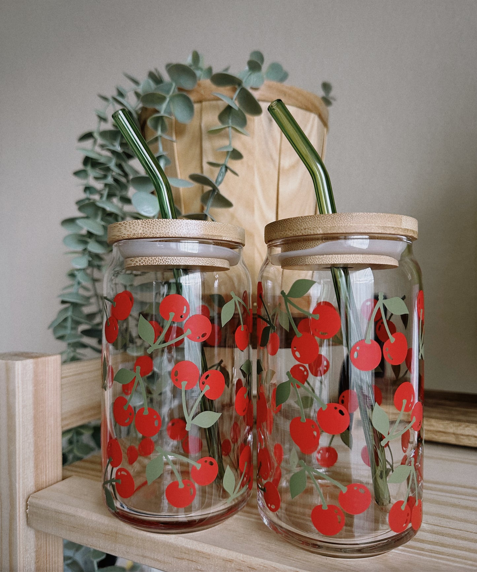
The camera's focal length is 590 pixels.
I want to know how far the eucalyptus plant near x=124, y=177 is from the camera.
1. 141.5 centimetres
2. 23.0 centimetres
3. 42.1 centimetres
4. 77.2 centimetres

3. 42.1 centimetres

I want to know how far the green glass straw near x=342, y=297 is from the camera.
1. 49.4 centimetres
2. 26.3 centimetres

2. 26.3 centimetres

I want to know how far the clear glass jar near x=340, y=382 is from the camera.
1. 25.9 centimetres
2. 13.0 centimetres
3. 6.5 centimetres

1. 25.9 centimetres

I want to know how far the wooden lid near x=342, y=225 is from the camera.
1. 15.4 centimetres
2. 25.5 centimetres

2. 25.5 centimetres

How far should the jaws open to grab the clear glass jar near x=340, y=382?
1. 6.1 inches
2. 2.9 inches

2. 2.9 inches

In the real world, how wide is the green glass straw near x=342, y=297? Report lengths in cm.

0.7 centimetres

